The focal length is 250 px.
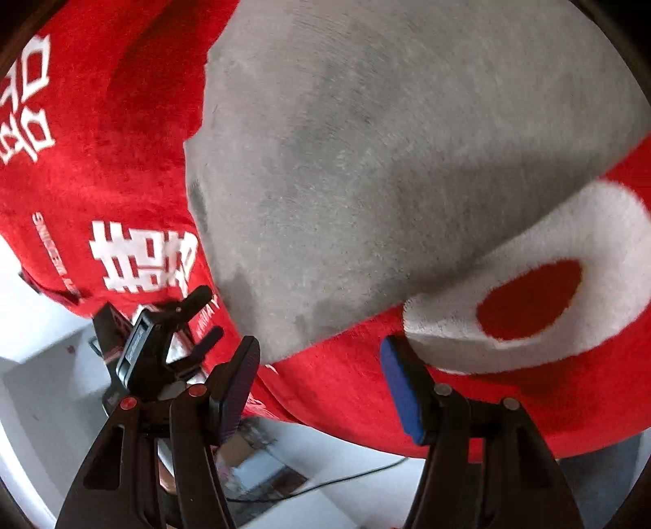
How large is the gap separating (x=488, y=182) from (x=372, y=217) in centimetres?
4.9

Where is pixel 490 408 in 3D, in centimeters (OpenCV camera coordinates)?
(5.7, 4.5, 6.1)

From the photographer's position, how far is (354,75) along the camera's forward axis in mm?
77

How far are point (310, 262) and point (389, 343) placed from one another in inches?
2.34

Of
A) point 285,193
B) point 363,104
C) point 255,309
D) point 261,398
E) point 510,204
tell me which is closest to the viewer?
point 510,204

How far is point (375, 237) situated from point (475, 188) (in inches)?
1.79

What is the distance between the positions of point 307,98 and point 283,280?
109mm

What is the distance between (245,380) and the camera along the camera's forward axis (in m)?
0.095

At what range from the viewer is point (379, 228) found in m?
0.097

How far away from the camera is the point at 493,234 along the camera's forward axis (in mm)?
64

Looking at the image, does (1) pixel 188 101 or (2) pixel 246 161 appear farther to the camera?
(1) pixel 188 101

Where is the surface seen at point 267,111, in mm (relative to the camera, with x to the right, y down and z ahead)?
(-31, -96, 122)

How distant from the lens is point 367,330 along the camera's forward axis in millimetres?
125

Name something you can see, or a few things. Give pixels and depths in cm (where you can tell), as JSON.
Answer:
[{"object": "cardboard box", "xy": [236, 449]}, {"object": "grey garment", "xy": [387, 162], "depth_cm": 8.4}, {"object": "red cloth", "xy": [366, 399]}, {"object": "dark cable", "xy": [346, 479]}]

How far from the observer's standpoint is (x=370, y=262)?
0.106 m

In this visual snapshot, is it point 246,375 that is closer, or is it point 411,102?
point 411,102

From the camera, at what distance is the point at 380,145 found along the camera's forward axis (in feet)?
0.273

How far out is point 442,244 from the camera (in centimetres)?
7.9
